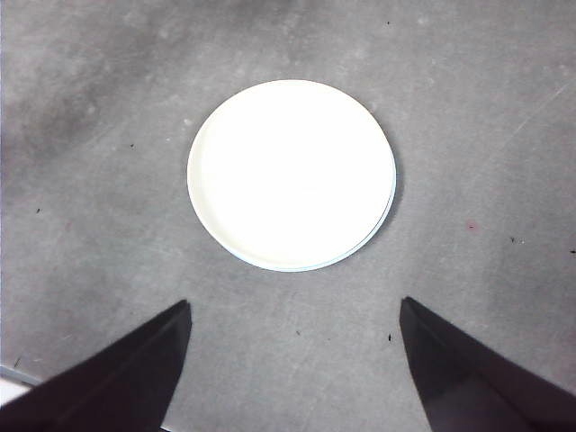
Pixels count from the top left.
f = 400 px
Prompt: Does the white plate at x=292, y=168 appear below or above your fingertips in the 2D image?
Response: above

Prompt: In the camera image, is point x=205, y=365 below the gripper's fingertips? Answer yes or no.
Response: yes

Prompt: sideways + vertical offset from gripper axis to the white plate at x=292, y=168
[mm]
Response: left 3; down 38

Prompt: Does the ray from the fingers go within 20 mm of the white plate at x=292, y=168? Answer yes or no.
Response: no

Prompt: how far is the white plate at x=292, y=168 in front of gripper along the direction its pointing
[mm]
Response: 315

